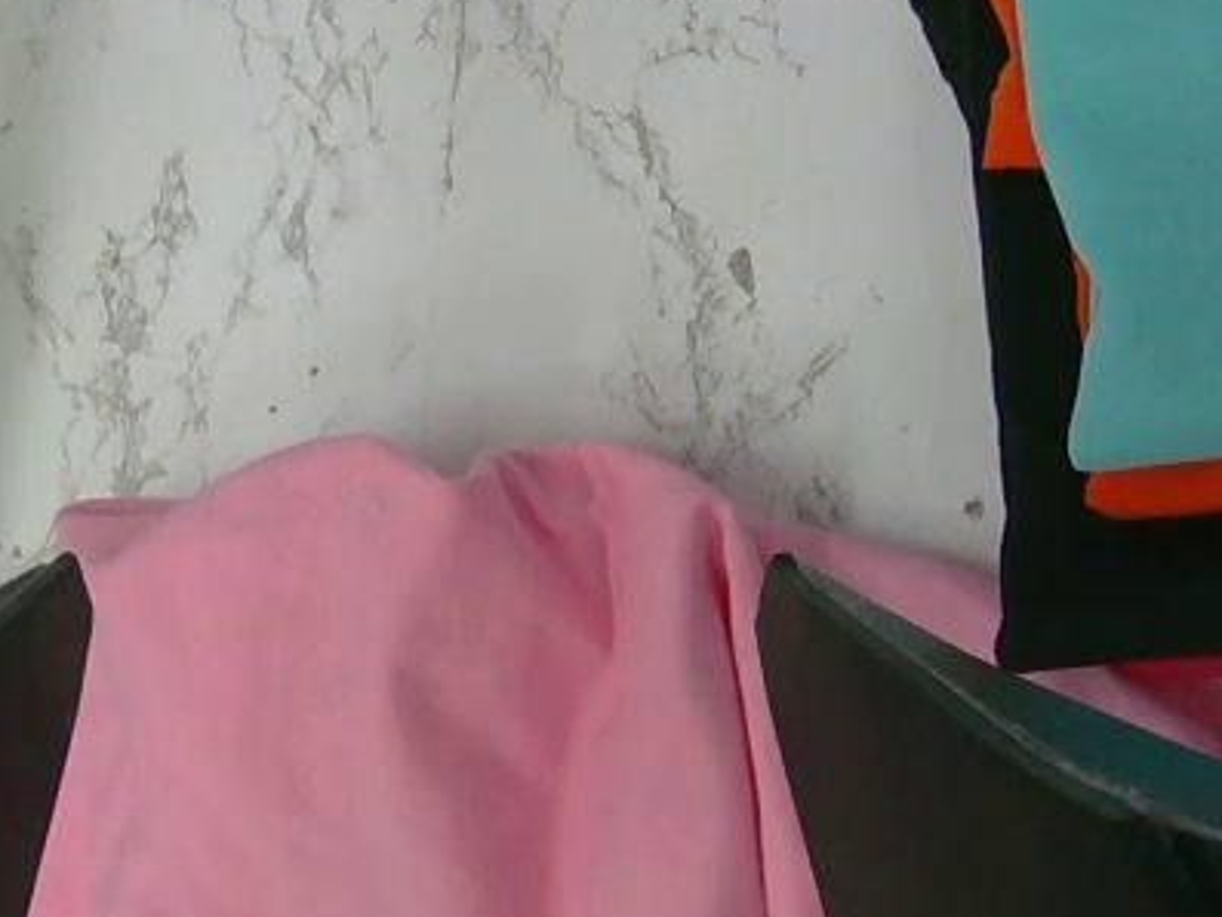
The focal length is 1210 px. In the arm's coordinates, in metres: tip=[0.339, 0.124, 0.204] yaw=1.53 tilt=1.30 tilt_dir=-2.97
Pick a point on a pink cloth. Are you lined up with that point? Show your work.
Pink cloth: pixel (429, 869)
Where the gripper would land if lowered straight down: (888, 733)
Offset right in the picture ≈ -0.108 m
Offset up in the picture ≈ -0.029 m
Picture right, in the arm's axes = (cos(yaw), sin(yaw)) = (cos(1.53), sin(1.53)) = (0.041, 0.999)
Picture up, in the arm's axes = (-sin(yaw), cos(yaw)) = (-0.999, 0.041)
Move = offset right × picture right + offset up × picture up = -0.108 × (0.041, 0.999) + (-0.029) × (-0.999, 0.041) = (0.025, -0.109) m
New position = tip + move = (0.339, 0.124) + (0.025, -0.109) = (0.364, 0.015) m
Distance to move = √(0.025² + (-0.109)²) = 0.112 m
Lined up (within 0.02 m)? 0.112 ≥ 0.02, so no
